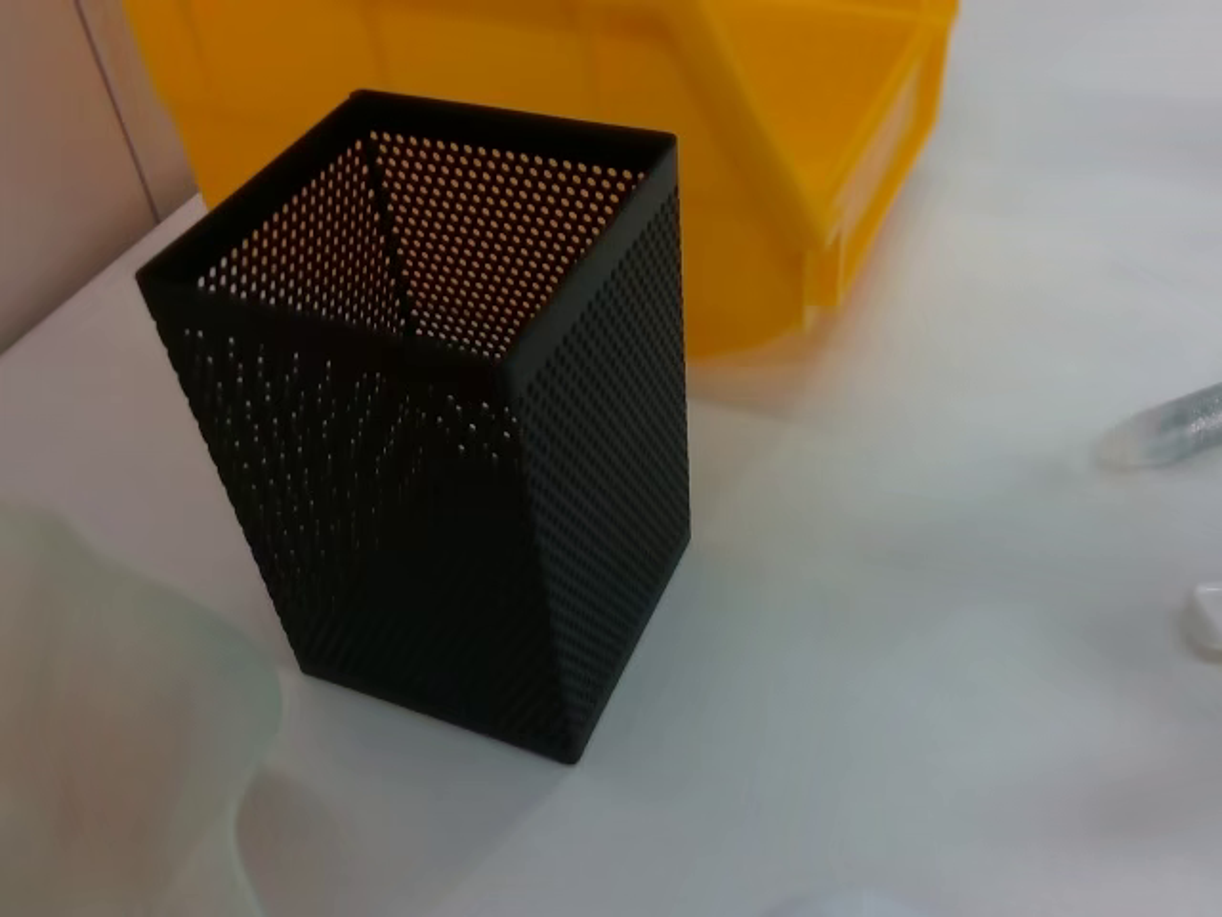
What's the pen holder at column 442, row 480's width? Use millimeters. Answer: about 101mm
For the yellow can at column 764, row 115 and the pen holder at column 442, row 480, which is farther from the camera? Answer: the yellow can
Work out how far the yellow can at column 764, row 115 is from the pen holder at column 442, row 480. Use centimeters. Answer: about 12.4cm
